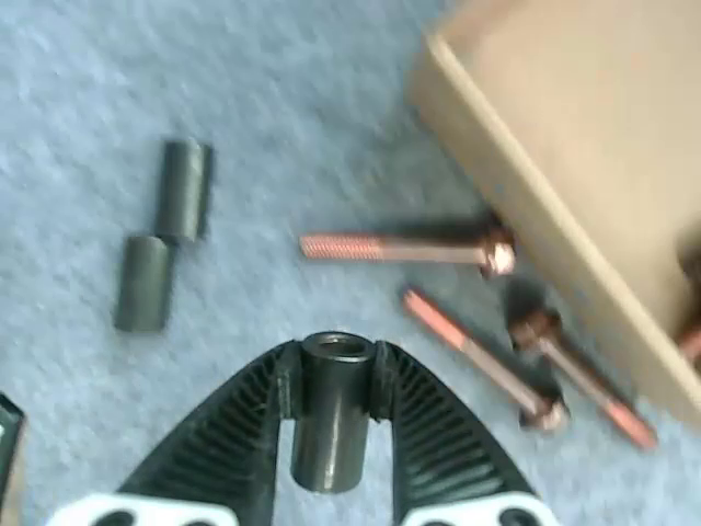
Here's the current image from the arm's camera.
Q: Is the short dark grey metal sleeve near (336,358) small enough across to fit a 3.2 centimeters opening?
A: Yep
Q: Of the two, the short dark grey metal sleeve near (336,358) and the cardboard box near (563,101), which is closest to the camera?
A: short dark grey metal sleeve
